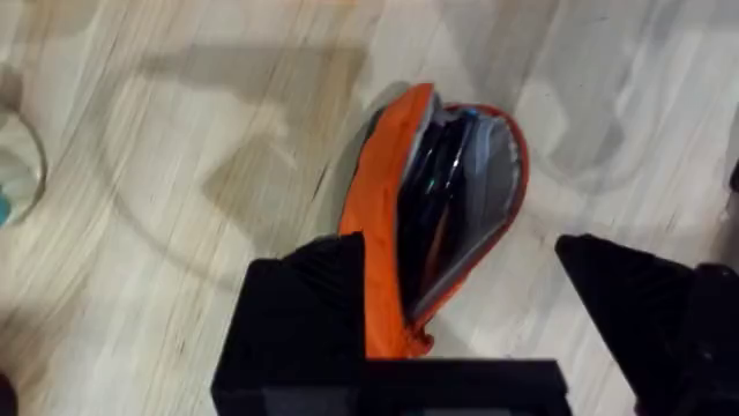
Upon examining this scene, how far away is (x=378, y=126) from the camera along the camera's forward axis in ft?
0.97

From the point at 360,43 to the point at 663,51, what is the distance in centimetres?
28.0

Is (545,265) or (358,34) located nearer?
(358,34)

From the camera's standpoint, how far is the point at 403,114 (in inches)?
10.62

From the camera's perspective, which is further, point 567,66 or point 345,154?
point 567,66

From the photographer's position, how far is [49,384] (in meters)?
0.32

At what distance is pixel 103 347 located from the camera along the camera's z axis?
328 millimetres

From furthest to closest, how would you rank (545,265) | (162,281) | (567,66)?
(545,265) → (567,66) → (162,281)

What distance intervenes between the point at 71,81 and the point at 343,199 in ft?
0.69

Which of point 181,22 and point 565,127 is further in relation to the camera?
point 565,127

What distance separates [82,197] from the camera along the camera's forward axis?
1.012 feet

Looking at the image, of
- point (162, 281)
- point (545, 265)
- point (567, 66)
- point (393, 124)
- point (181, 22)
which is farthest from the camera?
point (545, 265)

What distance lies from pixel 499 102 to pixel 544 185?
86mm

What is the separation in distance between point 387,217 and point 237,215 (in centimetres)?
13.8

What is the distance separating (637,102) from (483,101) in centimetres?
15.3

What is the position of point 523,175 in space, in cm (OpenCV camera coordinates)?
(10.2, -2.4, 27.3)

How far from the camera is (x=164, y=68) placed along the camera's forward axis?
30.6 cm

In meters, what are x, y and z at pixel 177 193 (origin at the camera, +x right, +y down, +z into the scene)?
(-0.144, -0.014, 0.321)

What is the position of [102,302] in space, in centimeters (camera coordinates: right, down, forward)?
(-20.2, 6.9, 32.2)

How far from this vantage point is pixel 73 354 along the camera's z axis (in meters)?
0.32

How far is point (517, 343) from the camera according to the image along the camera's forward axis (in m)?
0.40

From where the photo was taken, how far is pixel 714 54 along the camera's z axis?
39.3cm

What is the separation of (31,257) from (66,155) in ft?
0.26
